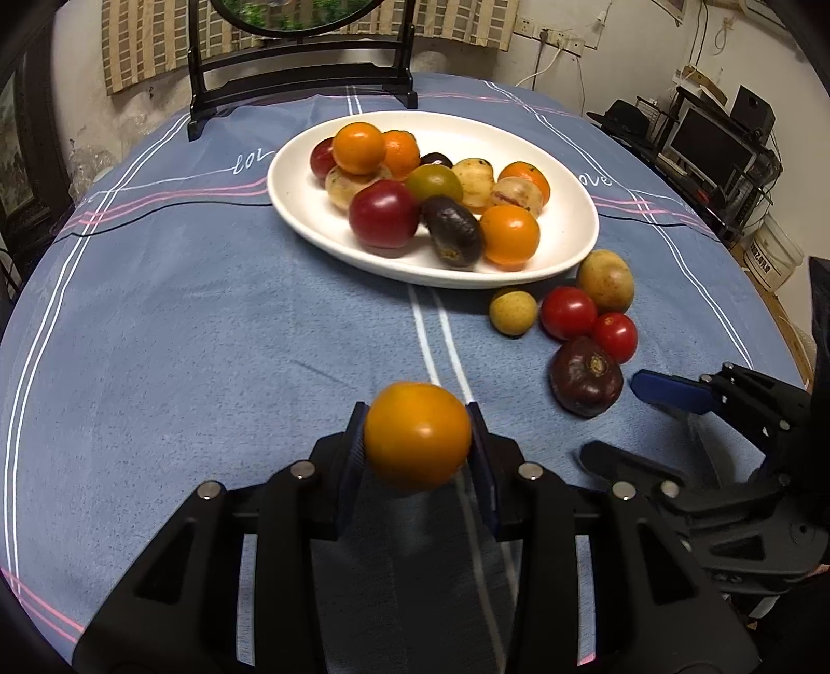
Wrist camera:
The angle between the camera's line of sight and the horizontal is 57°.
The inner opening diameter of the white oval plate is 24.6 cm.
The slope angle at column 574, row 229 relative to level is 50°.
